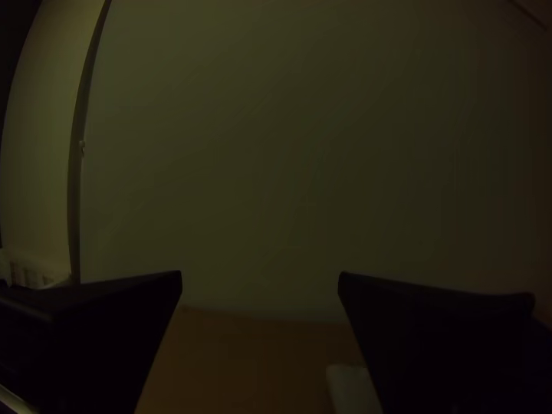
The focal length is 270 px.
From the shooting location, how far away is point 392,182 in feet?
2.016

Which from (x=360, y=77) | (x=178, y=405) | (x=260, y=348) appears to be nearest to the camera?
(x=178, y=405)

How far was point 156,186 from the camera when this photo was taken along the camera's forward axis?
0.630 meters

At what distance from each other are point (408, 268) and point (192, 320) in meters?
0.557

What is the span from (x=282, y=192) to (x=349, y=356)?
0.398m

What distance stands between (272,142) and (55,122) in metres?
0.753

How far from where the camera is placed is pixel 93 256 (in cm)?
64.8

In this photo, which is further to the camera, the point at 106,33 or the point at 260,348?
the point at 106,33

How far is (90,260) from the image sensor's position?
65.0 cm

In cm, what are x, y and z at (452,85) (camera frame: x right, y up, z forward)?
(51.8, 35.1, 58.3)

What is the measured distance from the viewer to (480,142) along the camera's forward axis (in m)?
0.591

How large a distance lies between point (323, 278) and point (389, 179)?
0.971 feet

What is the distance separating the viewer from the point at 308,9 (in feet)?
1.930

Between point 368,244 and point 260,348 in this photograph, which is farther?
point 368,244

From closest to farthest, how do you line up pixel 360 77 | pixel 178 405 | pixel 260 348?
1. pixel 178 405
2. pixel 260 348
3. pixel 360 77

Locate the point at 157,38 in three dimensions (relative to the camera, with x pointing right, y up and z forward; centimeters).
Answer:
(-33.9, 50.0, 60.7)

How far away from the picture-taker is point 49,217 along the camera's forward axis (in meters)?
0.658

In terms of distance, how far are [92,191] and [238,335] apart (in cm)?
57.1

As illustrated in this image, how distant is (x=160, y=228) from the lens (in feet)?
2.085

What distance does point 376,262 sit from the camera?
62.9cm

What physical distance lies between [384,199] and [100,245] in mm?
787

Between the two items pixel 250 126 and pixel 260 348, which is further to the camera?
pixel 250 126

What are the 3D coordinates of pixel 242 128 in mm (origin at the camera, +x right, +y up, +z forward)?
(-79, 189, 616)
